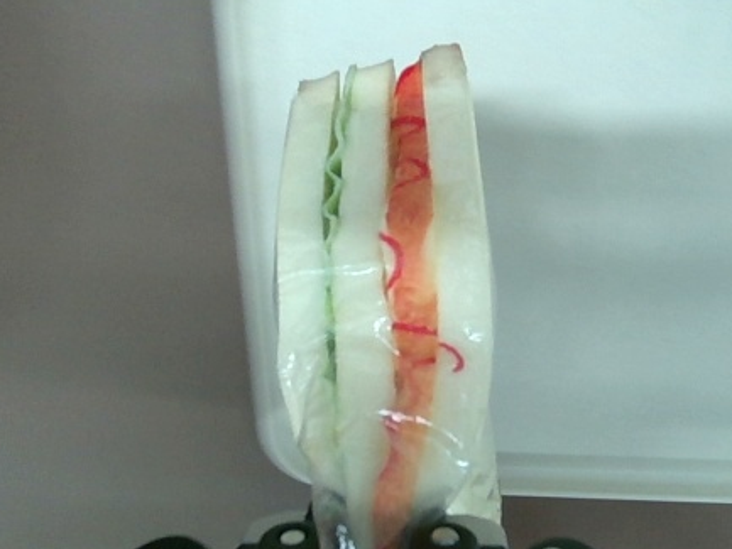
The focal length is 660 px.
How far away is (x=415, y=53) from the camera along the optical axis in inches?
10.43

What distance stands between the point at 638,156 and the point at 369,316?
7.44 inches

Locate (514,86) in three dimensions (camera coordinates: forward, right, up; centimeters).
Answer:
(26.4, 6.1, 7.7)

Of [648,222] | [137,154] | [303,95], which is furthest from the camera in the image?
[137,154]

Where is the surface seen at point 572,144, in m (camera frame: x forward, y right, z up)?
(0.268, 0.087, 0.055)

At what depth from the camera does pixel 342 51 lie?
0.886 feet

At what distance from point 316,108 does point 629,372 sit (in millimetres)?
222

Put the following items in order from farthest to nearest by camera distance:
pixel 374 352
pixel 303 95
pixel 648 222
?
1. pixel 648 222
2. pixel 303 95
3. pixel 374 352

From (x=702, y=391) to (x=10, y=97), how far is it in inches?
13.49

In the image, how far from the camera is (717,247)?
274 millimetres

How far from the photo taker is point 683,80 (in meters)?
0.25

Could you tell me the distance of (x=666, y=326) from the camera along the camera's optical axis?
292mm

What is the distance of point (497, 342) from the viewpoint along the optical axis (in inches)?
12.13

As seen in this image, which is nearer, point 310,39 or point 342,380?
point 342,380

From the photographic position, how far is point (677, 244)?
0.907 feet

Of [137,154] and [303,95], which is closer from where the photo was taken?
[303,95]

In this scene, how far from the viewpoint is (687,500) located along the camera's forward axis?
32.3 cm

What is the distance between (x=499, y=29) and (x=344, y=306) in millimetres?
175

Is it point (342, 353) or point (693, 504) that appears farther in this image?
point (693, 504)

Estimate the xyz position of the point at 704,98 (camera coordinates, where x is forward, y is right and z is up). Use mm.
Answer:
(253, 137, 72)

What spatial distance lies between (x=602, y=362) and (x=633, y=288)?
41 millimetres

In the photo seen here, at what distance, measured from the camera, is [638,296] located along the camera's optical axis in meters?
0.29

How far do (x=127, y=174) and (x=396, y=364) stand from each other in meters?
0.22
